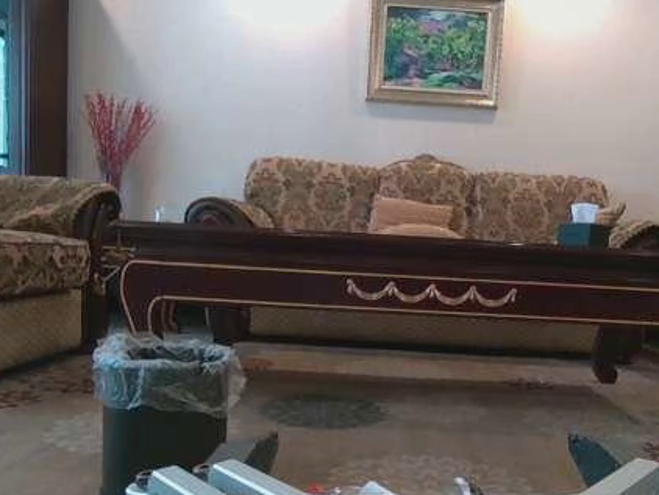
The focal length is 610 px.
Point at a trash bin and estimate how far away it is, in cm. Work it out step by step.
Location: (169, 394)
Edges: (104, 425), (225, 420)
Size in pixels = sqrt((225 - 104)**2 + (425 - 420)**2) = 121 px
Actual size ~ 20.1 cm
Depth = focal length * actual size / size in pixels = 610 * 20.1 / 121 = 101.3 cm
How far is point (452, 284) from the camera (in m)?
1.64
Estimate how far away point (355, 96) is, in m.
3.69
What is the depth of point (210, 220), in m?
2.71
